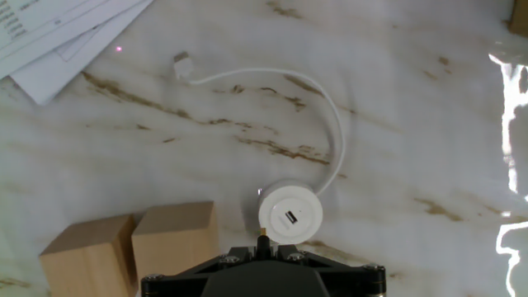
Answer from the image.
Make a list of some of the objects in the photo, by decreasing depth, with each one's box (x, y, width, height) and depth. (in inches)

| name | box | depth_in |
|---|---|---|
| white round USB hub | [259, 180, 64, 64] | 13.3 |
| white paper sheet | [11, 0, 142, 105] | 12.2 |
| white paper sheet | [0, 0, 141, 78] | 12.0 |
| wooden block | [132, 202, 87, 78] | 11.7 |
| wooden block | [40, 215, 98, 82] | 11.6 |

